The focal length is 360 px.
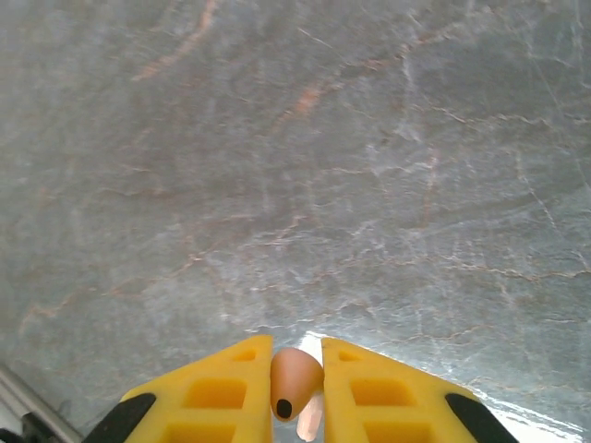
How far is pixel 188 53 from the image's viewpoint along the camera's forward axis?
275 millimetres

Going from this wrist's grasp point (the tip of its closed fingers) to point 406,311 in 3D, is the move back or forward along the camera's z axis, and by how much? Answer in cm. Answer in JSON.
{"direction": "forward", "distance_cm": 9.9}

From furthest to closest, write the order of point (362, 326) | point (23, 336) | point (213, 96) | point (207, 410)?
point (23, 336)
point (213, 96)
point (362, 326)
point (207, 410)

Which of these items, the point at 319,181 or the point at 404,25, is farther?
the point at 319,181

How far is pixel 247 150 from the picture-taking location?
24.8 centimetres

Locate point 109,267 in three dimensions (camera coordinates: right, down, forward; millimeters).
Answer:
(-189, 48, 357)

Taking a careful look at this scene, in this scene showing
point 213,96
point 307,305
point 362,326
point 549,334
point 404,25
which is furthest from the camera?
point 213,96

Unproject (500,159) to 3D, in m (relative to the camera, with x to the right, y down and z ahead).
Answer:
(0.092, -0.027, 0.164)

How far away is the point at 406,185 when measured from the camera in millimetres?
189

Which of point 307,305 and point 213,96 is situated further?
point 213,96

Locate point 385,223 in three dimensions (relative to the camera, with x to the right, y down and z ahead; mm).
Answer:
(47, 3, 197)

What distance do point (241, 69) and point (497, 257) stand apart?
0.196 m

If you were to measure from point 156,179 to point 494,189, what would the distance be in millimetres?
254

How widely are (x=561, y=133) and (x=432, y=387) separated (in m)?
0.139

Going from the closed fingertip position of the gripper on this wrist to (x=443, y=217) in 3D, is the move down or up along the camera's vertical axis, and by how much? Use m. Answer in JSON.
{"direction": "up", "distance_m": 0.036}

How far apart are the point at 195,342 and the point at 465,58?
0.269 metres

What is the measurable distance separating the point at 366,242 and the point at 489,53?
10.9 cm

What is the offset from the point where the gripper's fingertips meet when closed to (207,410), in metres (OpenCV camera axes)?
(-0.015, -0.004, -0.035)

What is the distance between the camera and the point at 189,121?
27.8 cm

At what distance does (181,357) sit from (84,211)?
193 mm

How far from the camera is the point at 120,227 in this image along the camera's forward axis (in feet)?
1.118

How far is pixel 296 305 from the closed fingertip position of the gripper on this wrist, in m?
0.141

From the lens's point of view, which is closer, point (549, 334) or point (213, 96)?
point (549, 334)

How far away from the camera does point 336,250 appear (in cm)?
21.4

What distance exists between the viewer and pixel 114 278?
35.2cm

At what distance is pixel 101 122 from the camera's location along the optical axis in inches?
13.77

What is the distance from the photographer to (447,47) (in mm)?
174
